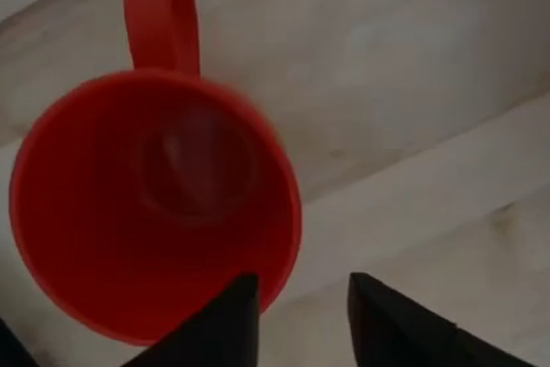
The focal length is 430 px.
Q1. How much farther forward along the approach axis is the red mug near (195, 164) than the fingertips?
A1. That'd be 8.8 cm.

Q2. Looking at the image, how far left or right of the fingertips is the red mug near (195, 164)?
A2. Maybe 4.2 cm to the left.

Q3. Teleop check: in the wrist view, should I jog up or down to line up with the red mug near (195, 164), and how far?
A3. Go 1.5 cm up.

